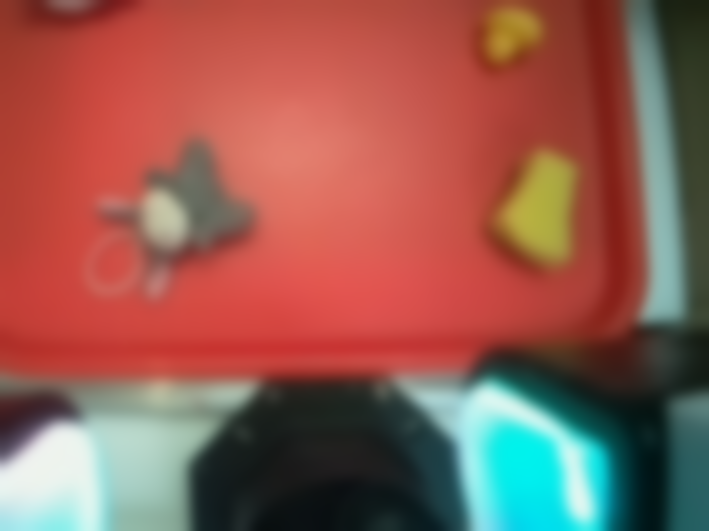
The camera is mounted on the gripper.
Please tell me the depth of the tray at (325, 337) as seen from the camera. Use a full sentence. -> The distance from the camera to the tray at (325, 337) is 28.5 centimetres.
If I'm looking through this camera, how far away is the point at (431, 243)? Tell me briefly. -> The camera depth at the point at (431, 243) is 29.7 centimetres.
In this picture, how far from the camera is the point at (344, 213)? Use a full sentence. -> The distance from the camera to the point at (344, 213) is 28.9 centimetres.
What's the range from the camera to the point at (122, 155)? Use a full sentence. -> Seen from the camera, the point at (122, 155) lies at a depth of 26.9 centimetres.
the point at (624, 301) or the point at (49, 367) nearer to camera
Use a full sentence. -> Between the point at (624, 301) and the point at (49, 367), the one closer to the camera is the point at (49, 367).
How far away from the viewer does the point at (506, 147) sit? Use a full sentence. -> The range from the camera to the point at (506, 147) is 30.6 centimetres.
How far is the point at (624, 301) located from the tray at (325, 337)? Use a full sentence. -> The actual distance between the point at (624, 301) and the tray at (325, 337) is close to 17.3 centimetres.
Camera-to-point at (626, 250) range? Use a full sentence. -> The estimated depth of the point at (626, 250) from the camera is 30.4 centimetres.
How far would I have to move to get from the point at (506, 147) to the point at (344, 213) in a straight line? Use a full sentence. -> distance from the point at (506, 147) to the point at (344, 213) is roughly 10.7 centimetres
